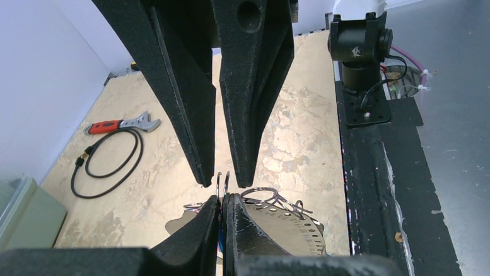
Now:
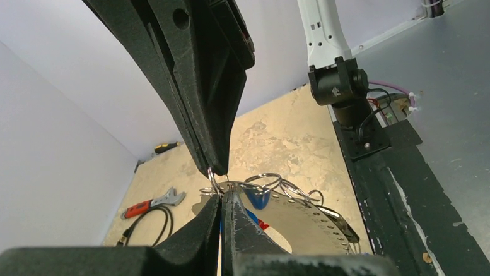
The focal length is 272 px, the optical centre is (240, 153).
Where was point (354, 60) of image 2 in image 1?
[384, 17]
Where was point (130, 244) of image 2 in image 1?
[92, 164]
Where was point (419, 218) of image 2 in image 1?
[400, 199]
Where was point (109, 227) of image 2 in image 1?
[69, 140]
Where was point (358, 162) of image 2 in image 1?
[353, 129]
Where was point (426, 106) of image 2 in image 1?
[436, 88]
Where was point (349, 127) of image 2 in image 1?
[352, 90]
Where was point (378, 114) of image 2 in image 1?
[385, 85]
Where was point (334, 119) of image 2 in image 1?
[337, 78]
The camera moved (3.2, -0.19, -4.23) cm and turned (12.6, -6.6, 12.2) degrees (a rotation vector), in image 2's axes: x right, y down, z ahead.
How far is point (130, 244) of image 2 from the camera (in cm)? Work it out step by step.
Same point in image 1: (92, 164)
Lens distortion: small
Without the rotation = (92, 164) rotated by (-12.6, 6.6, -12.2) degrees = (136, 251)
Shift in y = 251 − 244 = 7 px, too small to triangulate
Estimated depth ≈ 70.3 cm
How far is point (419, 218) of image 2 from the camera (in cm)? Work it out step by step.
Same point in image 1: (400, 199)
Lens distortion: small
Without the rotation = (400, 199) rotated by (-12.6, 6.6, -12.2) degrees = (469, 226)
Shift in x = 469 − 419 = 50 px
Pixels from centre = 469 − 240 = 229 px
Depth = (focal length × move right − pixels from centre × move ahead) / shift = (272 × 3.2 − 229 × (-4.23)) / 50 = (870.4 − (-968.67)) / 50 = 1839.07 / 50 = 36.8 cm
